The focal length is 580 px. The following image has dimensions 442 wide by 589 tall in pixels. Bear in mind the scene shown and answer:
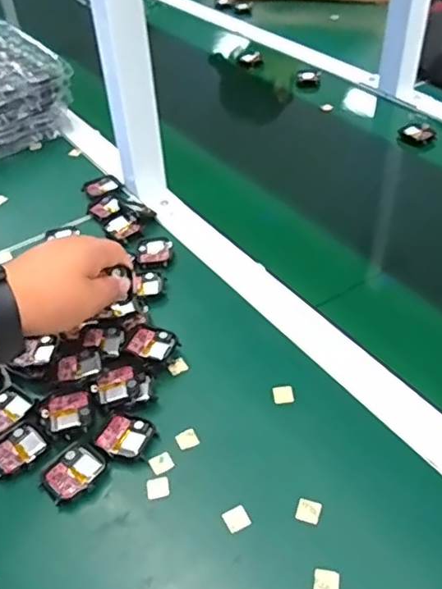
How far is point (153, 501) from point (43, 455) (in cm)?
9.5

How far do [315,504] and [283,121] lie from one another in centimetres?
142.4

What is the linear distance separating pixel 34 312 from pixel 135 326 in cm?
12.3

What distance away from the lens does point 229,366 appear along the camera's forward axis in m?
0.51

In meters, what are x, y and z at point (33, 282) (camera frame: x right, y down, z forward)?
(-0.138, -0.009, 0.423)

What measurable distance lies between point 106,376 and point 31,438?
0.07 m

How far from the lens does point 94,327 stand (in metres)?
0.53

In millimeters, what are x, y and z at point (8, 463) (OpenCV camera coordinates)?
(-163, 130, 441)

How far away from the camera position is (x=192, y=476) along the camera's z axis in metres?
0.43

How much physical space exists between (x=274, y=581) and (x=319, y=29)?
1.16 m

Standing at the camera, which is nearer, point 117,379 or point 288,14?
point 117,379

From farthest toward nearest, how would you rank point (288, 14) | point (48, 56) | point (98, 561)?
1. point (288, 14)
2. point (48, 56)
3. point (98, 561)

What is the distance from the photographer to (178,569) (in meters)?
0.38

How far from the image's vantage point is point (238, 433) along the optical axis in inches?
18.05

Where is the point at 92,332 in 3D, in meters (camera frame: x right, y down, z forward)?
(-0.117, 0.035, 0.522)

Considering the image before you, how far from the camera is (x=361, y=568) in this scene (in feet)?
1.24

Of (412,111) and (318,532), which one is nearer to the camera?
(318,532)

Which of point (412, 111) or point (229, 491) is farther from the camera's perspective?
point (412, 111)

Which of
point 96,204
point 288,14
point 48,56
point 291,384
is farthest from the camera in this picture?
point 288,14

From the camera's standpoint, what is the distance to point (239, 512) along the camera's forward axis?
409 mm

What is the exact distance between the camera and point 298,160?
5.685 ft

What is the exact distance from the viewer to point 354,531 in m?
0.40

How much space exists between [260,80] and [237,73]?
68 millimetres
